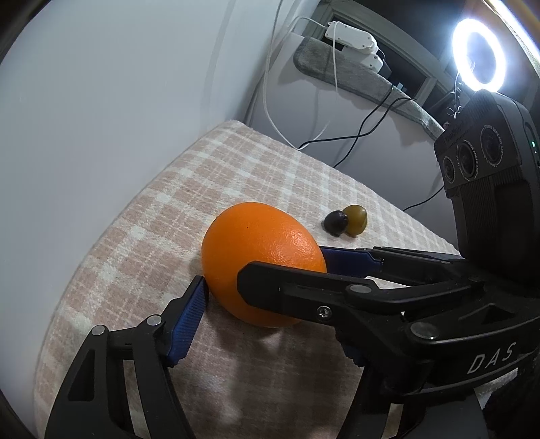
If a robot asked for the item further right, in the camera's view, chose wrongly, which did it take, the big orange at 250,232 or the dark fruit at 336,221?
the big orange
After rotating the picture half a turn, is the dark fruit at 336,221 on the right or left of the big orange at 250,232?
left
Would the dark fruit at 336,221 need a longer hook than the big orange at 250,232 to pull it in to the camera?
yes
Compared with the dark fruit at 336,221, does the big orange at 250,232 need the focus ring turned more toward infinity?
no
